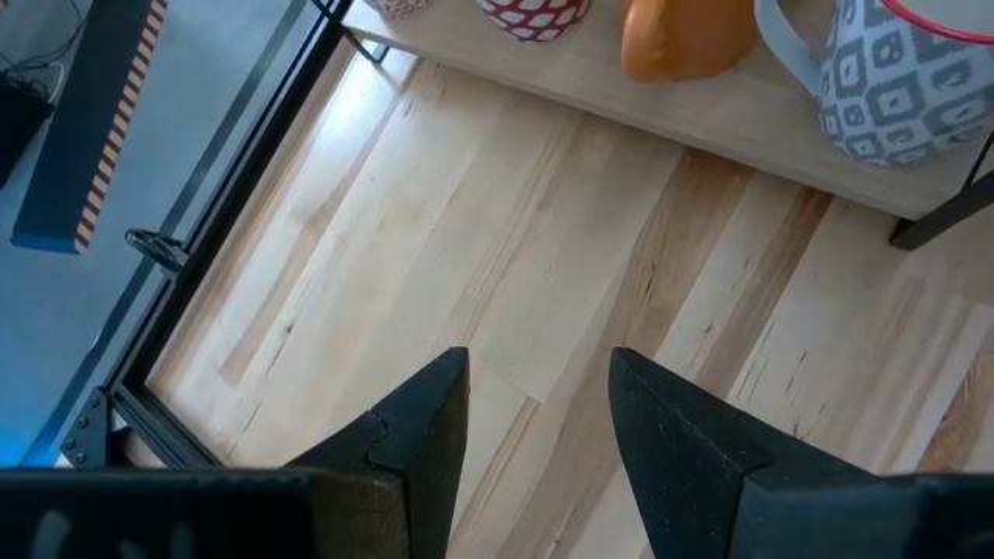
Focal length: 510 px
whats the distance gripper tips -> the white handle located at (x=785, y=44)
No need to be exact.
around 19 cm
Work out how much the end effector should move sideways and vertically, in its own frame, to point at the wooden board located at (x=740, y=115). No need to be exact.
12 cm right, then 5 cm up
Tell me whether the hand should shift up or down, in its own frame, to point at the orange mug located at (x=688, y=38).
up
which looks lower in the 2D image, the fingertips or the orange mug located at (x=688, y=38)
the fingertips
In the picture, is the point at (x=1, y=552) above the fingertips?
no
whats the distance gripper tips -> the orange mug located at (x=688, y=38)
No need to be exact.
around 20 cm
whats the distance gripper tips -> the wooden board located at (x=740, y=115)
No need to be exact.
around 23 cm
